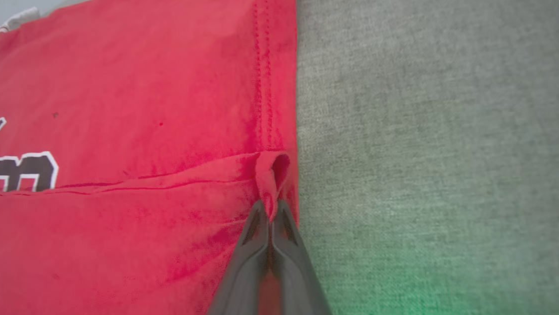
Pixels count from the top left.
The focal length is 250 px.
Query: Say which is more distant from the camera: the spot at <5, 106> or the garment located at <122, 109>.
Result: The spot at <5, 106> is further.
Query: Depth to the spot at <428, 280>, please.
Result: The camera is 8.1 centimeters from the spot at <428, 280>.
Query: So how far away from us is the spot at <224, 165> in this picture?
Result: The depth is 10.6 centimeters.
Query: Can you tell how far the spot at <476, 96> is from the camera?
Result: It's 9.4 centimeters away.
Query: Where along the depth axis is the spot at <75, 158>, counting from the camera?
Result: 13.1 centimeters from the camera.
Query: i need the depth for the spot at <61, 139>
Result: It's 13.9 centimeters away.
